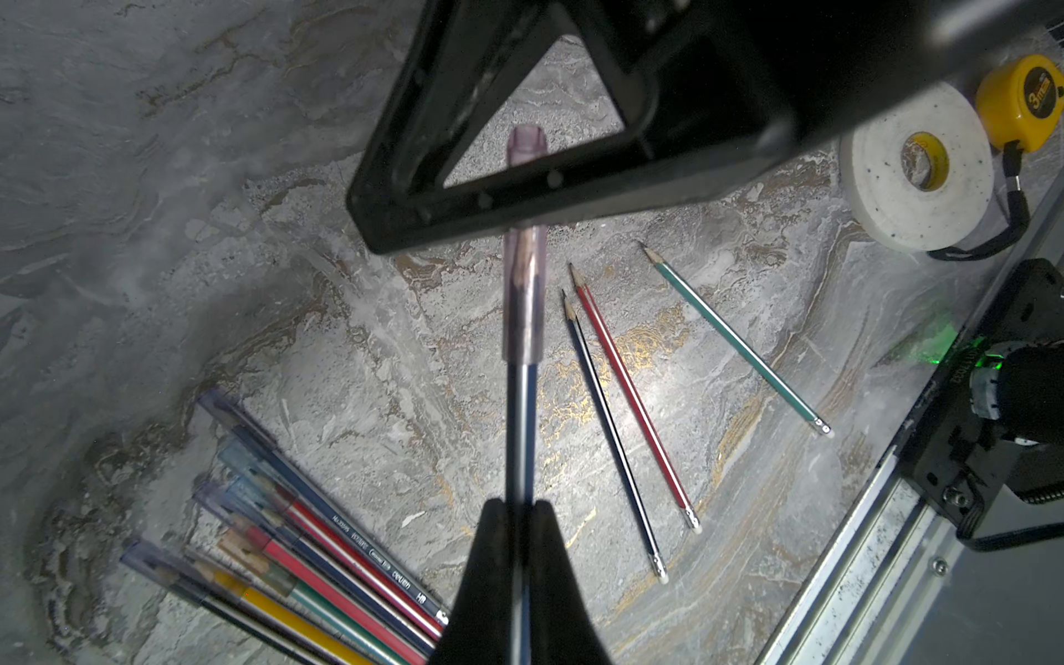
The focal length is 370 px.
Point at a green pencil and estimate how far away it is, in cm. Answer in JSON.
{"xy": [659, 261], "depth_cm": 24.4}
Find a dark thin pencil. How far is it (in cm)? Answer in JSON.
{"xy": [571, 312], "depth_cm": 23.5}
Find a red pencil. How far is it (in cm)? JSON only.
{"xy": [578, 278], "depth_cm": 23.7}
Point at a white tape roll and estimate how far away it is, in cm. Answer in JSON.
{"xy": [917, 220], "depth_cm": 26.8}
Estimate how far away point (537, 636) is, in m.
0.06
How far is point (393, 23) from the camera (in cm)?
22.7
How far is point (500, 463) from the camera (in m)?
0.23
